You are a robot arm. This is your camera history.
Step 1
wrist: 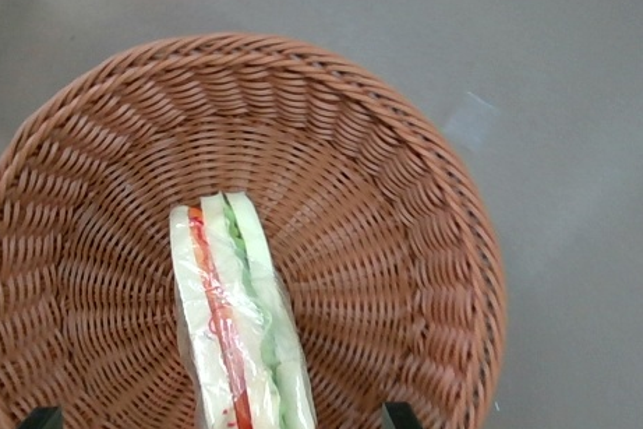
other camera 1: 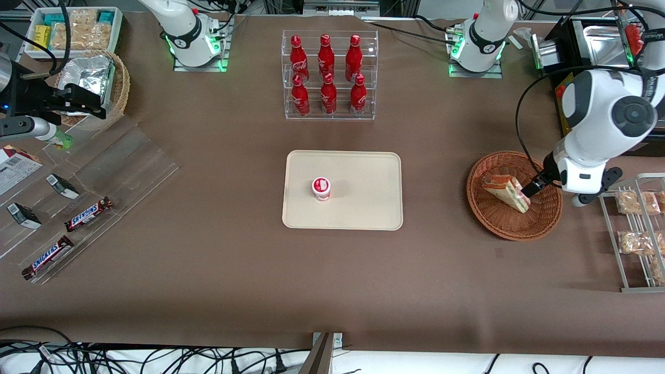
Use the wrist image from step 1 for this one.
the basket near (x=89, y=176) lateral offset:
9.0 cm to the left
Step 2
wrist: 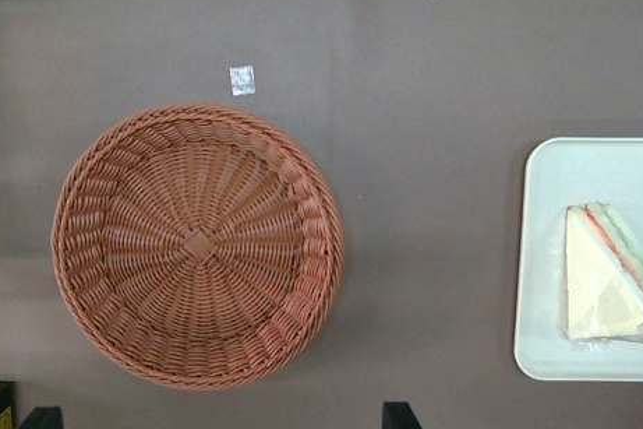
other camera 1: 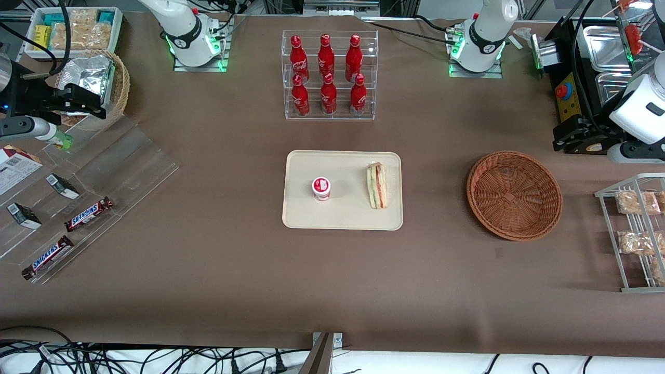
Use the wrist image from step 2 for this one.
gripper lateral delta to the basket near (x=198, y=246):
5.1 cm to the left
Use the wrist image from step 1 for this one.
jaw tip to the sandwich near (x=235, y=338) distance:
8.5 cm
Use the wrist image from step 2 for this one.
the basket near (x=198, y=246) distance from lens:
58.6 cm
